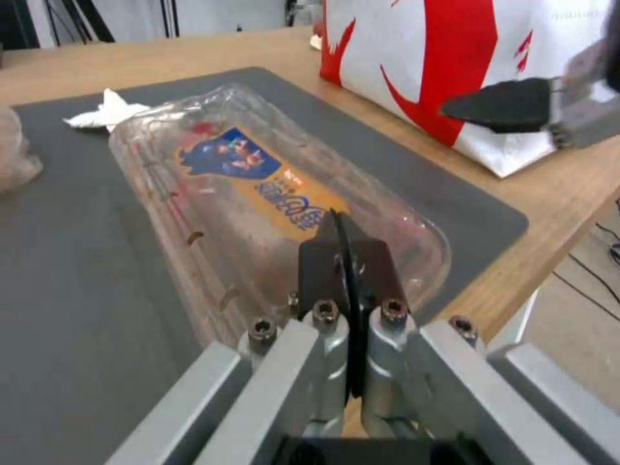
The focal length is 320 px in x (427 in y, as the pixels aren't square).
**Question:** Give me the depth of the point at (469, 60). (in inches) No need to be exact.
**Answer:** Maybe 9 inches.

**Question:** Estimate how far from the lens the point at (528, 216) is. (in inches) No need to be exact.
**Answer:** Its depth is about 8 inches.

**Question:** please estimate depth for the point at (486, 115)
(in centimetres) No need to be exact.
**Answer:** Roughly 18 centimetres.

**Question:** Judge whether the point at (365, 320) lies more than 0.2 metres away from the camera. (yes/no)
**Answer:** No

